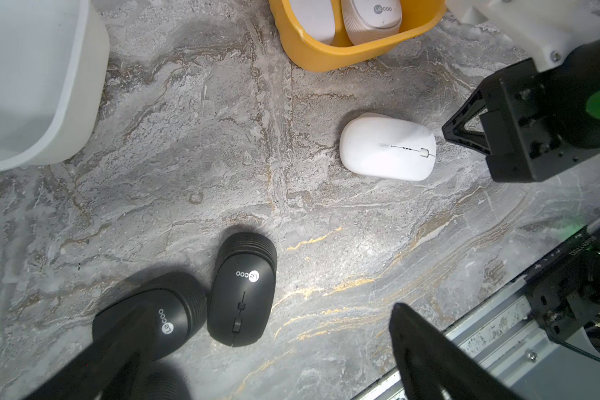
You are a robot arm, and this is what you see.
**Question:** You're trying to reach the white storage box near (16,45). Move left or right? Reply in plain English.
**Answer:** Left, judging by the image.

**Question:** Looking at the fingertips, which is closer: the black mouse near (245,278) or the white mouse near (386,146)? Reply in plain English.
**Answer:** The black mouse is nearer.

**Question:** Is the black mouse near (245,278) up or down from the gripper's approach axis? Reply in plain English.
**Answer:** Shift down.

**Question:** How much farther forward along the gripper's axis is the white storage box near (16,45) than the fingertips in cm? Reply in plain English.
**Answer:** Roughly 19.1 cm.

